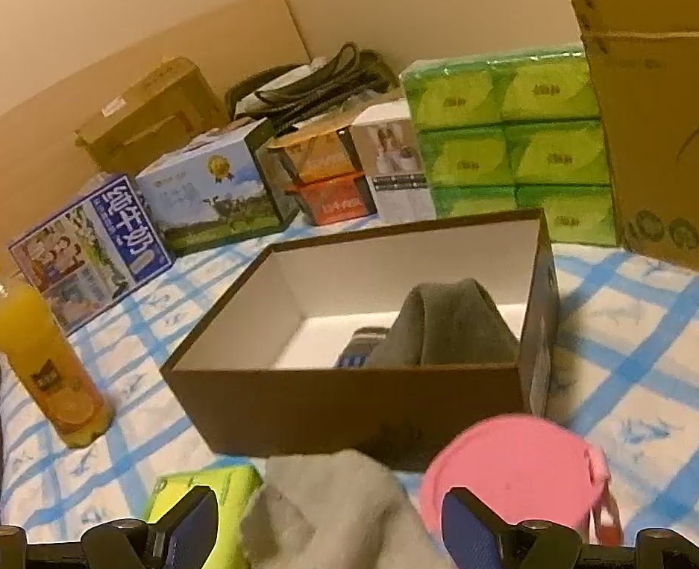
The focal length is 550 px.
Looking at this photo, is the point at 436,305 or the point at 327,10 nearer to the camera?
the point at 436,305

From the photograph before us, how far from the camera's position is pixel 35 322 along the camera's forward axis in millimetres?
621

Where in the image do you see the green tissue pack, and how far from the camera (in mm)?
(236, 564), 348 mm

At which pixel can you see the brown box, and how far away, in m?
[354,393], 0.427 m

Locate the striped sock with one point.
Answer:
(362, 349)

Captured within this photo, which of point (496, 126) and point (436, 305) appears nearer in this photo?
point (436, 305)

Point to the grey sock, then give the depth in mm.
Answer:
(444, 322), 471 mm

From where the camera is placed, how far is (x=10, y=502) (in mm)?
617

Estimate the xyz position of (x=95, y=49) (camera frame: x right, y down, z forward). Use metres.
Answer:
(-0.850, -0.835, 1.661)

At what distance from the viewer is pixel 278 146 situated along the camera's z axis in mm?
966

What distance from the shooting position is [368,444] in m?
0.457

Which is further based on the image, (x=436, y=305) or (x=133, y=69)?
(x=133, y=69)

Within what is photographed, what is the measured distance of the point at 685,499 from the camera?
337 millimetres

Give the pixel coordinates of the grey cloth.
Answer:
(347,524)

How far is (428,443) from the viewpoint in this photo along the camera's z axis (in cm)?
42.9

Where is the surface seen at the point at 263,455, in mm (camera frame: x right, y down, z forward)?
(-85, 168, 530)

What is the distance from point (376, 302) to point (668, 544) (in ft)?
2.023

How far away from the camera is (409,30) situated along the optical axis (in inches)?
60.70

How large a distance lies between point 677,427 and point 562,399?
0.112 meters

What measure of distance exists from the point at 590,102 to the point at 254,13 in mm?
1636

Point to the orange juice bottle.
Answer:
[48,364]

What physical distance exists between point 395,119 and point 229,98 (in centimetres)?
120.7

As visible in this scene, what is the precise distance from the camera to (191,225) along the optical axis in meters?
1.122
